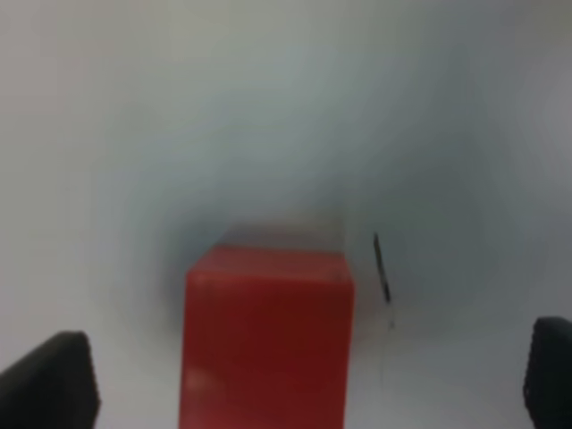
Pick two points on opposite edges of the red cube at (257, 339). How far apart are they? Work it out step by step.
Real span ≈ 3.8 cm
Endpoints: (183, 336), (350, 343)
Span in the image = √((350 - 183)² + (343 - 336)²) = 167 px
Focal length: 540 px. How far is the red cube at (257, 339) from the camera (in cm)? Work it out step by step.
Distance = focal length · real span / span in the image = 540 · 3.8 / 167 = 12.3 cm
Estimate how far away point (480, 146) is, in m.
0.163
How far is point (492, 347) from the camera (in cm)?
16.6
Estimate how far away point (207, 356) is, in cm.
12.5
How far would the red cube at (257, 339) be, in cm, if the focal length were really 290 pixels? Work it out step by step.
Distance = focal length · real span / span in the image = 290 · 3.8 / 167 = 6.6 cm
